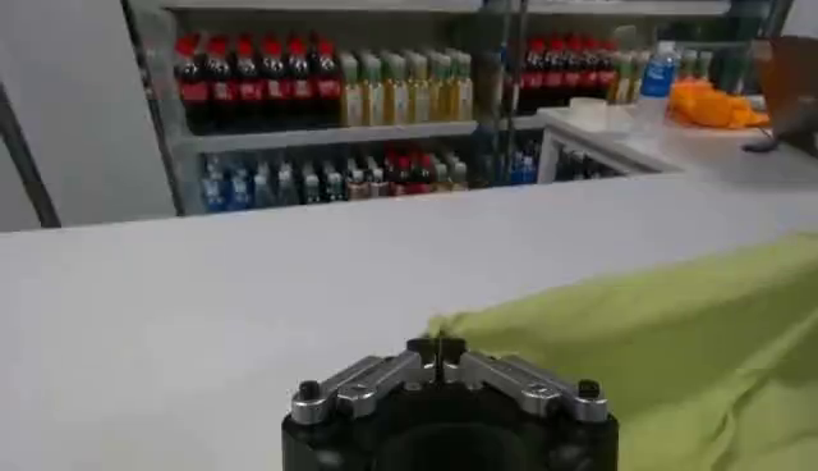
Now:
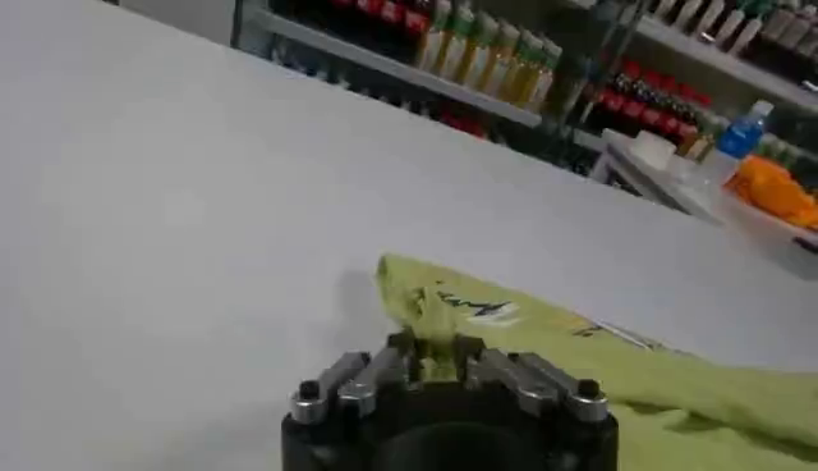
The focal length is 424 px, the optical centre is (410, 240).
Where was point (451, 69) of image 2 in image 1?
[379, 115]
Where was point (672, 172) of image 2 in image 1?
[614, 128]
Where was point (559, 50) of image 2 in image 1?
[468, 57]
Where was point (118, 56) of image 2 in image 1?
[99, 288]
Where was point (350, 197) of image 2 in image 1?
[367, 336]
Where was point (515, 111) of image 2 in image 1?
[451, 126]
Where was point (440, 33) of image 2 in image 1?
[356, 88]
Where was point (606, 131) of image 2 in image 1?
[540, 111]
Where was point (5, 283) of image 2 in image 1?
out of view
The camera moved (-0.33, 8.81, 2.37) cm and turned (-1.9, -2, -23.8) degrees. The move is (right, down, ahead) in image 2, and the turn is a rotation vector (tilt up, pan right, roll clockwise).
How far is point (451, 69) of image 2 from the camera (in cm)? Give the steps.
In image 1: (379, 115)
Lens distortion: small
With the camera's turn undone = (379, 115) rotated by (1.9, 2, 23.8) degrees = (450, 101)
Shift in y = 101 − 69 = 32 px
Pixels from centre = 101 − 240 = -139 px
Depth = (focal length × move down − pixels from centre × move ahead) ÷ shift = (424 × 8.81 − (-139) × 2.37) ÷ 32 = (3735.44 − (-329.43)) ÷ 32 = 4064.87 ÷ 32 = 127.0 cm
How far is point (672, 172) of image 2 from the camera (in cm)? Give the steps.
In image 1: (614, 128)
Lens distortion: small
With the camera's turn undone = (614, 128) rotated by (1.9, 2, 23.8) degrees = (665, 209)
Shift in y = 209 − 172 = 37 px
Pixels from centre = 209 − 240 = -31 px
Depth = (focal length × move down − pixels from centre × move ahead) ÷ shift = (424 × 8.81 − (-31) × 2.37) ÷ 37 = (3735.44 − (-73.47)) ÷ 37 = 3808.91 ÷ 37 = 102.9 cm
